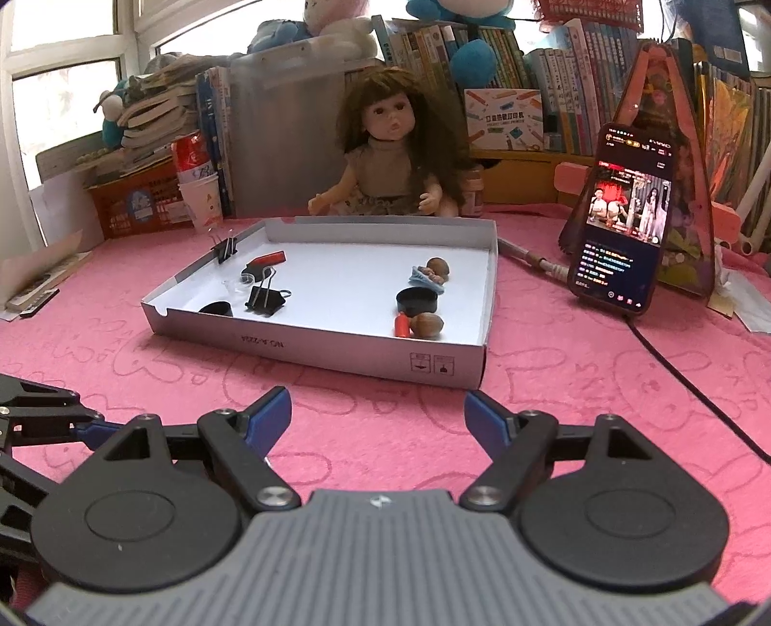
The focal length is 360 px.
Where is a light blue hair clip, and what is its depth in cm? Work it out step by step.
Pixel: (418, 279)
Edge pixels: (411, 275), (441, 285)
Size in pixels = sqrt((441 - 411)^2 + (285 - 275)^2) = 32 px
True size ≈ 3.0 cm
Depth = focal length * true size / size in pixels = 360 * 3.0 / 32 = 33.8 cm
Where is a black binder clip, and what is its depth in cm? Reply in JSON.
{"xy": [266, 301], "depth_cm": 31.1}
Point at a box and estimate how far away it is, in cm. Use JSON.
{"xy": [501, 118], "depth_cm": 46.1}
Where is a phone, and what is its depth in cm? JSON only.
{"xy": [625, 222], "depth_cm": 25.1}
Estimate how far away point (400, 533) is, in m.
0.048
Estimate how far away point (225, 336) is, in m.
0.260
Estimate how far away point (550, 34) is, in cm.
42.4
